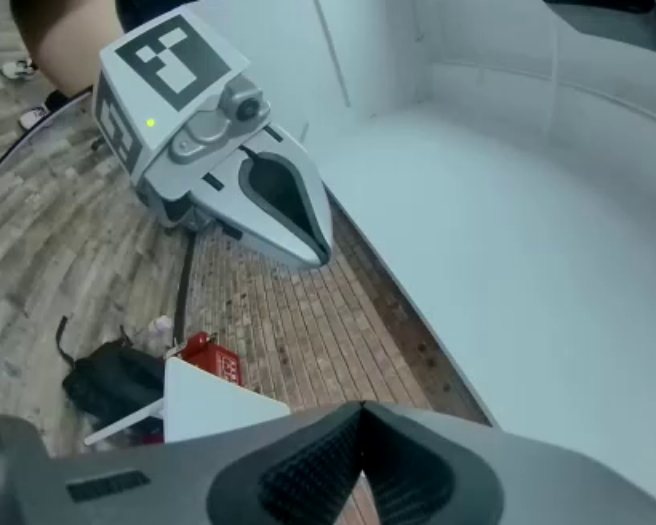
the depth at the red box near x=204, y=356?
The camera is 1046 mm from the red box near x=204, y=356.
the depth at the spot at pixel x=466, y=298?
The camera is 814 mm from the spot at pixel x=466, y=298.
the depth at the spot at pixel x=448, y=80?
The camera is 1977 mm from the spot at pixel x=448, y=80.
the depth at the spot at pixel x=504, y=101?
The camera is 1511 mm from the spot at pixel x=504, y=101.
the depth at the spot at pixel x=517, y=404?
The camera is 526 mm from the spot at pixel x=517, y=404.
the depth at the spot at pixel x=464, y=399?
The camera is 703 mm from the spot at pixel x=464, y=399.
